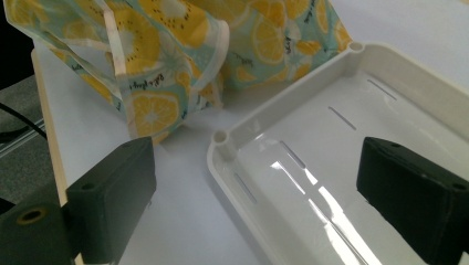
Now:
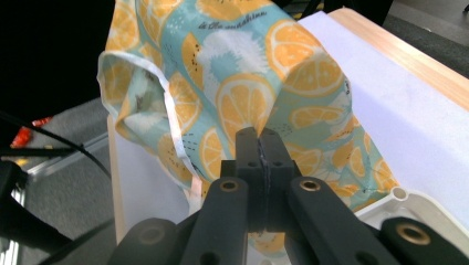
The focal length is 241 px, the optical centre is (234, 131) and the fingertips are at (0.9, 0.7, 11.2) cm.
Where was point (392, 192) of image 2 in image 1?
[348, 47]
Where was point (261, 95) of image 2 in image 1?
out of view
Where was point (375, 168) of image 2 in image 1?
[336, 26]
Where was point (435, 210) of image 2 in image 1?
[392, 55]
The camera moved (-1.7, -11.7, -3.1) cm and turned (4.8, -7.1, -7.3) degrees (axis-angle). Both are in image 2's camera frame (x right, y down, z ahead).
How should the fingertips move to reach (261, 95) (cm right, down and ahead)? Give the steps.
In image 1: out of view, so can't triangulate
Depth by eye ≈ 11.5 cm
Right of the camera = (x - centre x) × depth / focal length = (261 - 234) × 11.5 / 241 = 1.3 cm
Down from the camera = (y - centre y) × depth / focal length = (95 - 131) × 11.5 / 241 = -1.7 cm
From the fingertips = (right, down, depth) - fingertips = (1.3, -1.7, 11.5) - (0.9, 0.7, 11.2) = (0.4, -2.4, 0.3) cm
Between the fingers? no
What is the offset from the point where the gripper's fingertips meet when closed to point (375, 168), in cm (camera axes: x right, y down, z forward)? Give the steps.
In image 1: (336, 26)
Lens distortion: small
Without the rotation = (336, 26) rotated by (-4.8, 7.1, 7.3) degrees = (381, 59)
Shift in y = 59 - 168 = -109 px
Pixels from centre = 59 - 131 = -72 px
Depth = (focal length × move down - pixels from centre × move ahead) / shift = (241 × (-11.7) - (-72) × (-3.1)) / (-109) = (-2819.7 - 223.2) / (-109) = -3042.9 / (-109) = 27.9 cm
Right of the camera ≈ 16.5 cm
Down from the camera ≈ 4.3 cm
From the fingertips = (right, down, depth) - fingertips = (16.5, 4.3, 27.9) - (0.9, 0.7, 11.2) = (15.6, 3.6, 16.7) cm
Between the fingers? no
